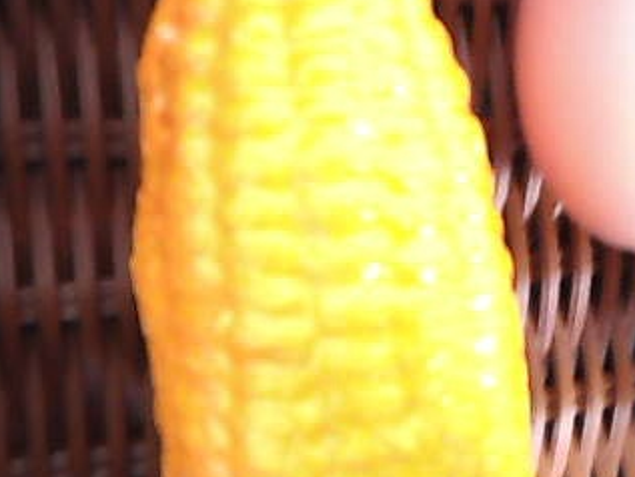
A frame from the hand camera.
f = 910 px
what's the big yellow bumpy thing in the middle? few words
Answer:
An ear of corn
I'd like the distance from the camera to the corn at (337, 373). In m, please. Number only.
Answer:
0.081
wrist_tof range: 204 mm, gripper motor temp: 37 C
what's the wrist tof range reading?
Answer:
The wrist ToF range reads 204 mm.
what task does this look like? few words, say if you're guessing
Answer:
Unclear, possibly picking up corn
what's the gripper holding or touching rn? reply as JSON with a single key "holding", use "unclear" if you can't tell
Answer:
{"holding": "unclear"}
